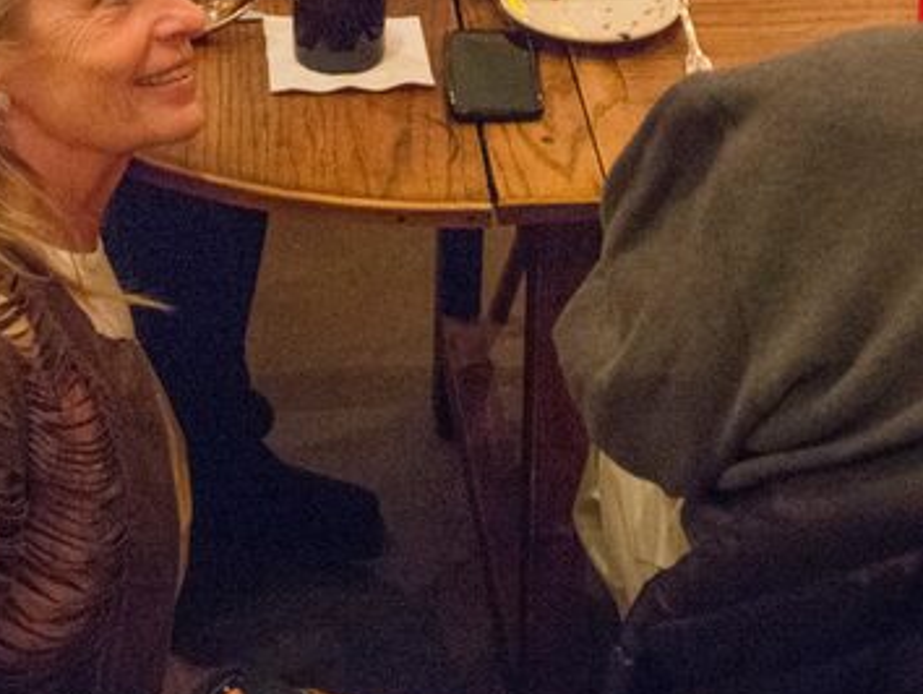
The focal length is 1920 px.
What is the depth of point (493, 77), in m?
1.657
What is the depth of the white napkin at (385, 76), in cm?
169.1
